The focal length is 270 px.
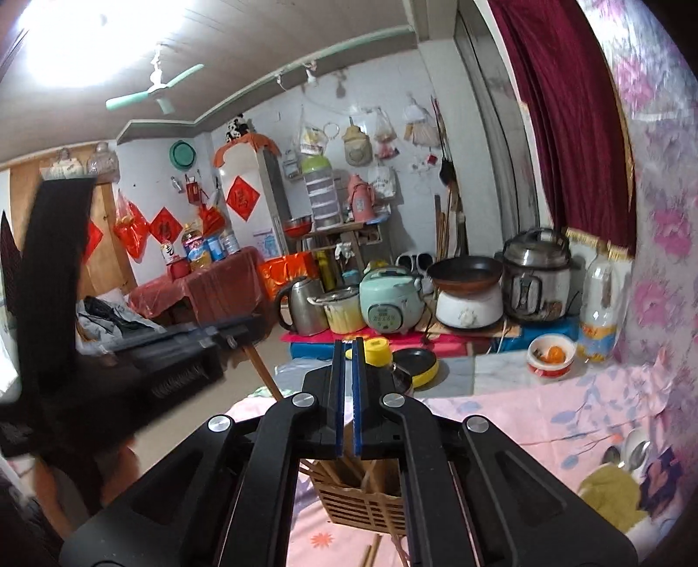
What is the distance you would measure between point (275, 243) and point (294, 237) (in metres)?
0.324

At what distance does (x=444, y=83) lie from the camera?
158.3 centimetres

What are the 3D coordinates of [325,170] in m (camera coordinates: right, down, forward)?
(-0.192, -0.854, 1.985)

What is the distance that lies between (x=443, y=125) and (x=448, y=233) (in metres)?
0.913

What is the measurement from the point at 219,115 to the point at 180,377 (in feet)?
9.942

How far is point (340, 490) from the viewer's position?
0.805ft

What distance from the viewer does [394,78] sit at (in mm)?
1818

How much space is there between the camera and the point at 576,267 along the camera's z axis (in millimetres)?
601

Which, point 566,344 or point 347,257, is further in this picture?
point 347,257

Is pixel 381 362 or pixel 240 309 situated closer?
pixel 381 362

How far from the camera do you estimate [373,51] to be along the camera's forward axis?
5.429 ft

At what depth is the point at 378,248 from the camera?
2.221 m

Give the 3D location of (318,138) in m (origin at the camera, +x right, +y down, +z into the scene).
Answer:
(-0.289, -1.296, 2.219)

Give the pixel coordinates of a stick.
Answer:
(346,441)

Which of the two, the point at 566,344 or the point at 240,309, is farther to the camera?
the point at 240,309

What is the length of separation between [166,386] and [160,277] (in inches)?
91.69

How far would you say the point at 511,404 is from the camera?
0.413m

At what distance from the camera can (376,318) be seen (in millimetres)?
870
